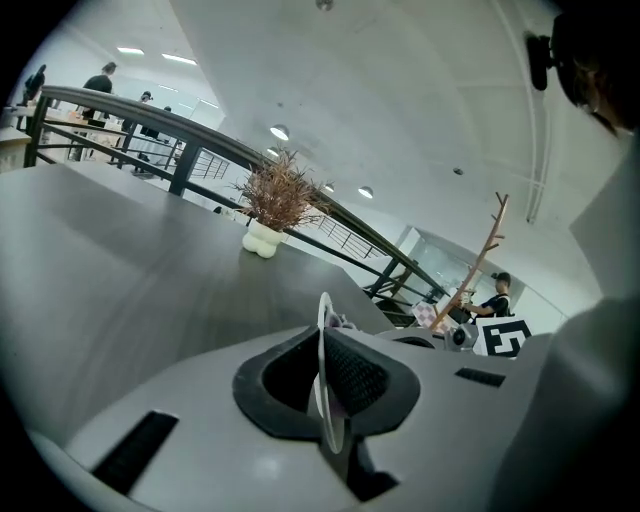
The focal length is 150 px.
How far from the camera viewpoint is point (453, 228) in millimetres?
3232

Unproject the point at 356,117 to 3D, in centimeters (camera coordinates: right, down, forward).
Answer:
(92.3, -344.7, 303.7)

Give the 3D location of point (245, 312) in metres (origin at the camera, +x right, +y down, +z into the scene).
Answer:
(-0.114, 0.092, 0.208)

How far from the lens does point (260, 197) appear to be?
32.6cm

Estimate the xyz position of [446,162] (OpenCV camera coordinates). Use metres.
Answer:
(3.009, -2.148, 2.655)

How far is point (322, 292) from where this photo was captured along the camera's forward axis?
0.419 metres

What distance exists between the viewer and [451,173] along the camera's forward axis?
2850 millimetres

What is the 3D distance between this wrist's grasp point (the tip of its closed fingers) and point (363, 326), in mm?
308

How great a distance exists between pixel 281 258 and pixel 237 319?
0.293 meters

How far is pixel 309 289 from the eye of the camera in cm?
39.0

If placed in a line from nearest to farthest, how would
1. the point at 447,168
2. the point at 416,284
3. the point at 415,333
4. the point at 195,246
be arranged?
the point at 415,333
the point at 195,246
the point at 447,168
the point at 416,284

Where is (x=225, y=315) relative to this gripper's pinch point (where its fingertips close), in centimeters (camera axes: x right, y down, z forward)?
(-13.9, 3.4, 7.1)

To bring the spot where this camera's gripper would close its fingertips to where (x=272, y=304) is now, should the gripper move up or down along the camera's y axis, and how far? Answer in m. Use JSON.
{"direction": "down", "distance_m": 0.042}

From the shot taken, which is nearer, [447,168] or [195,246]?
[195,246]

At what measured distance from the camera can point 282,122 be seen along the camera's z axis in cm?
430.4

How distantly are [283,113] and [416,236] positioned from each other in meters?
6.325

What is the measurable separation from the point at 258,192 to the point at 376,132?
451.3 centimetres

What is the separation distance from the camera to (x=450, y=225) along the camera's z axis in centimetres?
330.5

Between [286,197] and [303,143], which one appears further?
[303,143]

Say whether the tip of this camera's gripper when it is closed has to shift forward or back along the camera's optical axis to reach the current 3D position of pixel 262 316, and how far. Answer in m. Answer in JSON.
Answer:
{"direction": "forward", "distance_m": 0.111}

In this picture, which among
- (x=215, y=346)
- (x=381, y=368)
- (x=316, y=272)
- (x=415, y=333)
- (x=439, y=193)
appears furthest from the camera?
(x=439, y=193)

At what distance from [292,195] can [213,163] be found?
6068mm

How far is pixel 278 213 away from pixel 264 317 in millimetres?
235

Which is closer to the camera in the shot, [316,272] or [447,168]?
[316,272]

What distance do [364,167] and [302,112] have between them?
9.464 feet

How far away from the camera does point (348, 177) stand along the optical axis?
6.103 meters

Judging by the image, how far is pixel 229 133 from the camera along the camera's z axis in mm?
4069
